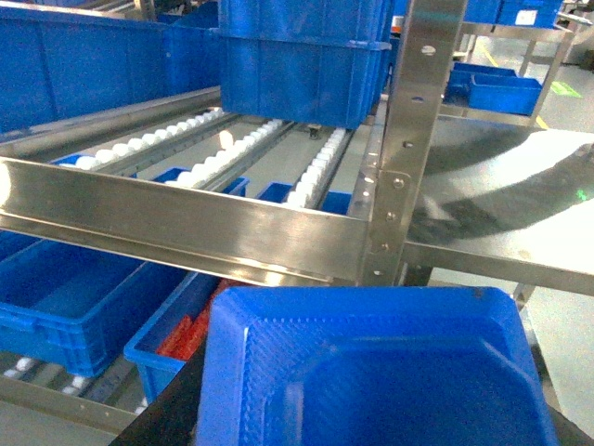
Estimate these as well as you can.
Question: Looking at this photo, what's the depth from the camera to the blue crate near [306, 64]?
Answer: 778 millimeters from the camera.

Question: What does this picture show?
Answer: A metal rack with rows of white rollers holds blue plastic bins on its levels, next to a shiny metal surface, with a blurry blue object close to the camera.

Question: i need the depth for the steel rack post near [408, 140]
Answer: Its depth is about 436 millimeters.

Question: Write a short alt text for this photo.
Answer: Blue plastic bins on a metal roller rack beside a shiny metal surface.

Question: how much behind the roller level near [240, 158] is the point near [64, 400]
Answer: It's 170 millimeters farther away.

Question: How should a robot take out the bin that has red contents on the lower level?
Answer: Grip it firmly by the rim and slide it out slowly, keeping it level so the contents don't spill and it doesn't hit the metal frame.

